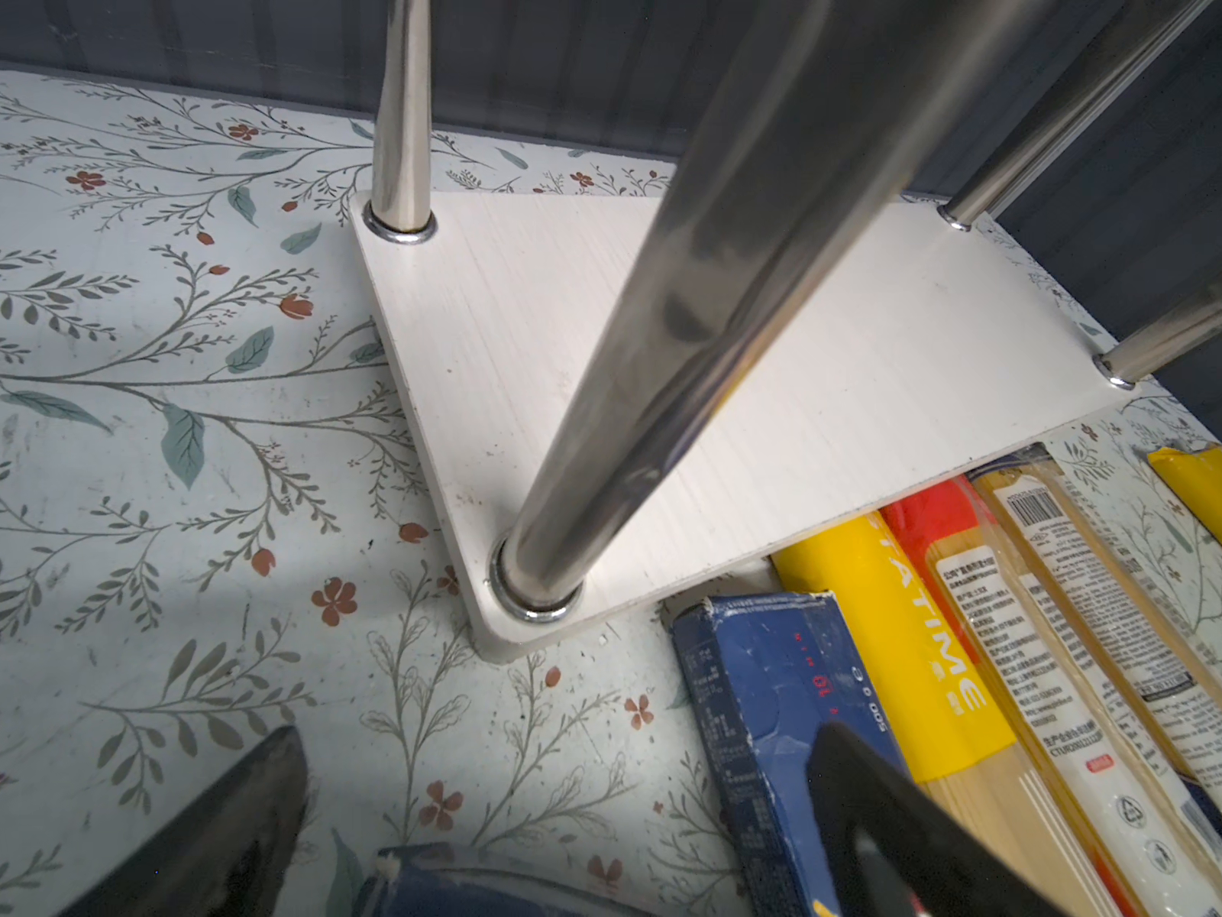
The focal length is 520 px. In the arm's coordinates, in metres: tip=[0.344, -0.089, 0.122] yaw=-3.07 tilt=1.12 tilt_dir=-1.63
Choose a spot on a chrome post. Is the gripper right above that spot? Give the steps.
Chrome post: at (819, 131)
Spot straight below the gripper: (473, 808)
Error right in the picture ≈ 0.005 m
Error up in the picture ≈ 0.041 m
Picture right, in the arm's axes = (cos(yaw), sin(yaw)) = (cos(-3.07), sin(-3.07)) = (-0.997, -0.072)
Picture up, in the arm's axes = (-sin(yaw), cos(yaw)) = (0.072, -0.997)
Move = error right * picture right + error up * picture up = 0.005 * (-0.997, -0.072) + 0.041 * (0.072, -0.997) = (-0.002, -0.041) m
New position = tip + move = (0.344, -0.089) + (-0.002, -0.041) = (0.342, -0.130) m
Distance to move = sqrt((-0.002)^2 + (-0.041)^2) = 0.041 m
Lined up (within 0.02 m)? 0.041 >= 0.02, so no
